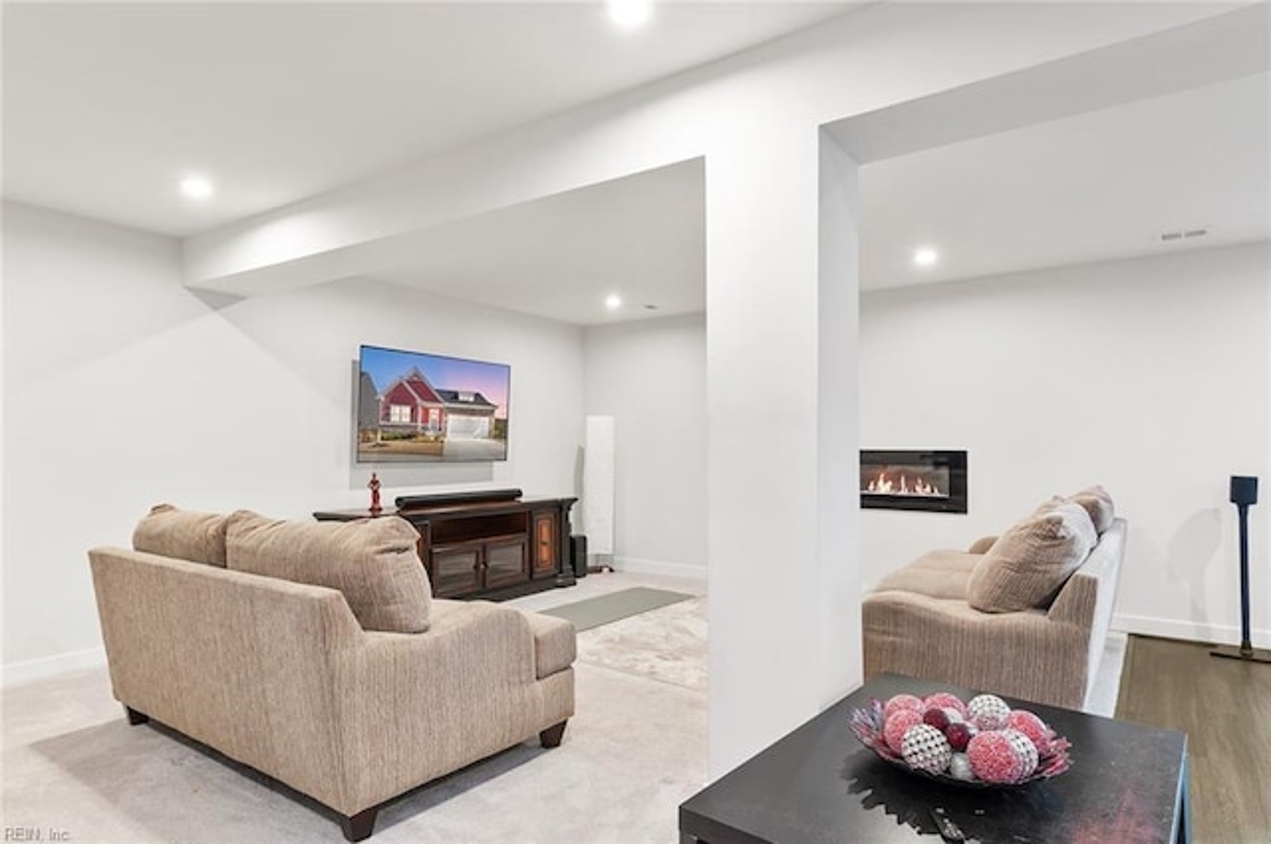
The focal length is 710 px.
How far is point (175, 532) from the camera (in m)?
2.867
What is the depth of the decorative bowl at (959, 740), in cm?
120.0
